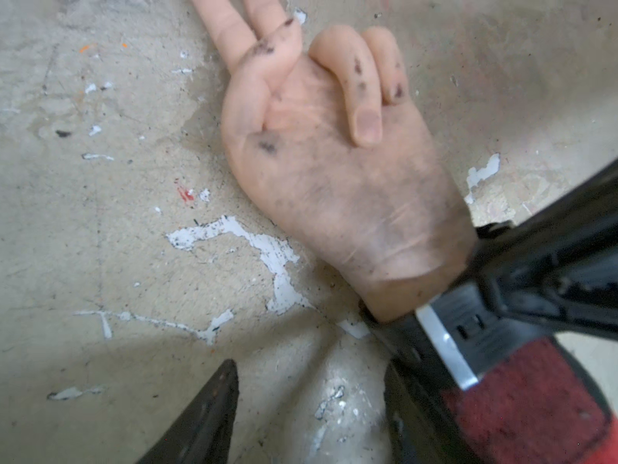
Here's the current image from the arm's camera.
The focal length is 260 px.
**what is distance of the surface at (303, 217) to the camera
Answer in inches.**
Somewhere near 3.6 in.

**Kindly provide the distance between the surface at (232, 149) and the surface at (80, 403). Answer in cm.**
It's about 10.5 cm.

